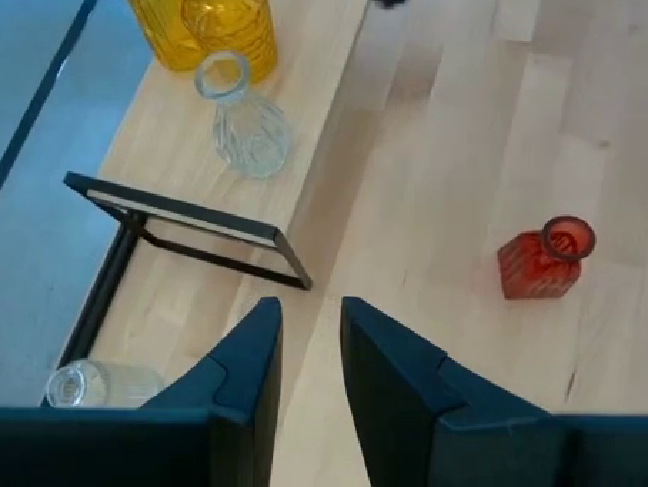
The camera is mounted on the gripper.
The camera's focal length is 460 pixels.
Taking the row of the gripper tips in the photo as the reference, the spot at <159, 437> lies below it.
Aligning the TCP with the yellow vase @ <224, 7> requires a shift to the left.
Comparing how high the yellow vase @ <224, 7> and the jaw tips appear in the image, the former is higher.
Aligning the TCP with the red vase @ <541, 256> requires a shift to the right.
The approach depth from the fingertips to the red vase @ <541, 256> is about 25.9 cm.
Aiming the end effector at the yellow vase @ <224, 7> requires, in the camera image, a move up.
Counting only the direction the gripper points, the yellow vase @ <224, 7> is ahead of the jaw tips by 30.4 cm.
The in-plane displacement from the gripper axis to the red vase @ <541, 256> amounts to 22.0 cm right and 9.3 cm down.
